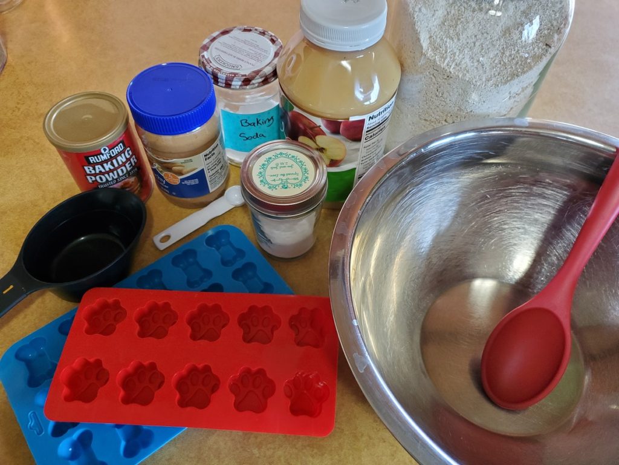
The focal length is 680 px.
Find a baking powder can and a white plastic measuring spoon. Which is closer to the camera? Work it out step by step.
Baking powder can: at (98, 143), depth ≈ 55.2 cm
White plastic measuring spoon: at (199, 217), depth ≈ 62.5 cm
Depths: 55.2 < 62.5
Answer: baking powder can
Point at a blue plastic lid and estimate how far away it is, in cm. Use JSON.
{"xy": [171, 98], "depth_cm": 54.7}
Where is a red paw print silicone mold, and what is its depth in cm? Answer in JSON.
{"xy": [205, 363], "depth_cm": 52.7}
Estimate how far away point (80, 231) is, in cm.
59.9
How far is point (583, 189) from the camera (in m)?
0.567
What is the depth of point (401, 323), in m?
0.572
